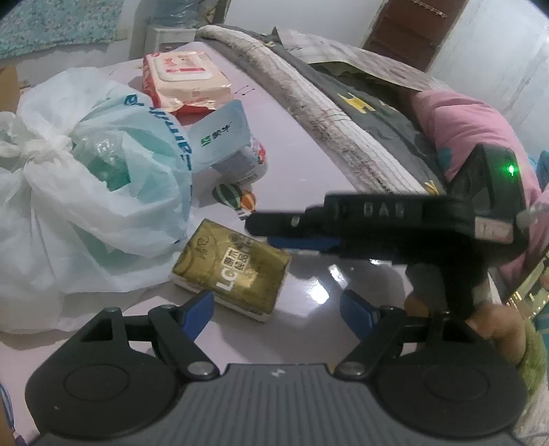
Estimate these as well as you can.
How long would a straight line from the gold tissue pack at pixel column 232, row 269 to point column 350, row 160 be? -> 9.2 inches.
How long would a straight line from the knotted white plastic bag at pixel column 86, row 192 to the pale table at pixel column 302, row 165 be? -> 9.5 inches.
How long would a straight line from point column 204, row 248 to point column 378, row 166 be? -> 9.7 inches.
How long would a straight line from point column 129, row 150 to point column 391, row 198 be? -> 6.1 inches.
How long would a straight line from point column 424, row 202 to point column 287, row 231 be? -> 3.2 inches.
